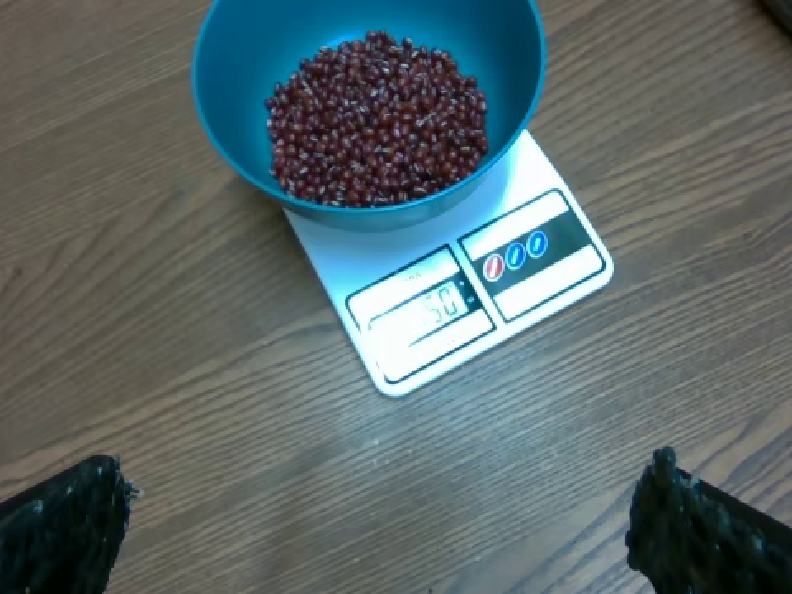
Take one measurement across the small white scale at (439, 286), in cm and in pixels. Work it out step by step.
Physical span ≈ 15.2 cm
Edges: (336, 309), (567, 187)
Span in the image = √((567 - 336)² + (309 - 187)²) = 261 px
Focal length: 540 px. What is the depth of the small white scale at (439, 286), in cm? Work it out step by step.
Depth = focal length · physical span / span in the image = 540 · 15.2 / 261 = 31.4 cm
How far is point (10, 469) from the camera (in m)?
0.310
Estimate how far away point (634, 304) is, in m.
0.311
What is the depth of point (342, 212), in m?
0.233
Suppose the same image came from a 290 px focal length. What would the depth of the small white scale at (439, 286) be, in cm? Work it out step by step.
Depth = focal length · physical span / span in the image = 290 · 15.2 / 261 = 16.9 cm
